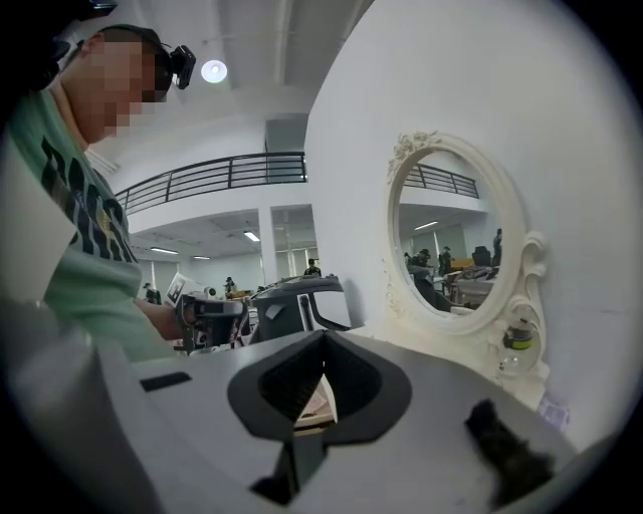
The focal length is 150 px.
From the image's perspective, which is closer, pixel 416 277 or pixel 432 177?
pixel 432 177

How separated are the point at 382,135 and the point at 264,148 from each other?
138.71 inches

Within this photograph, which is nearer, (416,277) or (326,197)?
(416,277)

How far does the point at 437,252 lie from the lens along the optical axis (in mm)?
459

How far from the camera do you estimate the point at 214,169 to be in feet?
8.290

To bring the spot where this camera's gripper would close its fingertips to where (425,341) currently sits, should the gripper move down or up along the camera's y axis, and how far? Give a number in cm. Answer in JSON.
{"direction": "down", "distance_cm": 27.4}

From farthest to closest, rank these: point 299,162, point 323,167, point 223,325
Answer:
point 299,162 > point 323,167 > point 223,325

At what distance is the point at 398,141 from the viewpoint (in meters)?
0.461

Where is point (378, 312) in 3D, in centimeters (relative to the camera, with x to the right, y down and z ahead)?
(32.2, 34.2, 86.2)

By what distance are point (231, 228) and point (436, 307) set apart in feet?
14.636

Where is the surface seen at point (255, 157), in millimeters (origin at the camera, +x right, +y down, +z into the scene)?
(-1526, -2188, 2793)

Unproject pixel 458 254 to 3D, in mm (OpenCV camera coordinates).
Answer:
(410, -7, 376)

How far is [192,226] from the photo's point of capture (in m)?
2.913

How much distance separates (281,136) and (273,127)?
0.350 meters

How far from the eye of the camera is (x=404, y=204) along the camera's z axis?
22.62 inches

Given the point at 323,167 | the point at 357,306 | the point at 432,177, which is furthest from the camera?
the point at 323,167

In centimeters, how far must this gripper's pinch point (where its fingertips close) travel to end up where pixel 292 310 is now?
92.8

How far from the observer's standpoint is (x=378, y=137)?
0.586 meters

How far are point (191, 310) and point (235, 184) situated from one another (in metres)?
3.310

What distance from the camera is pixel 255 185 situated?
8.523 feet

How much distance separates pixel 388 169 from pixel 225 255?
5.594 m

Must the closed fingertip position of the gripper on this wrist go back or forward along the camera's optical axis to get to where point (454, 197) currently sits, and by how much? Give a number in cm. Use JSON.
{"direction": "forward", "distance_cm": 24.7}

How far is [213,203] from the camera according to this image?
2.369 meters

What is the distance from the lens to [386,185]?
1.993 feet

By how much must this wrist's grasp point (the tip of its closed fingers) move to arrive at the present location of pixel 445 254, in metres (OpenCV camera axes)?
(0.408, -0.060, 0.320)

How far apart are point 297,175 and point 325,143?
67.25 inches

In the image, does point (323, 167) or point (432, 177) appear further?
point (323, 167)
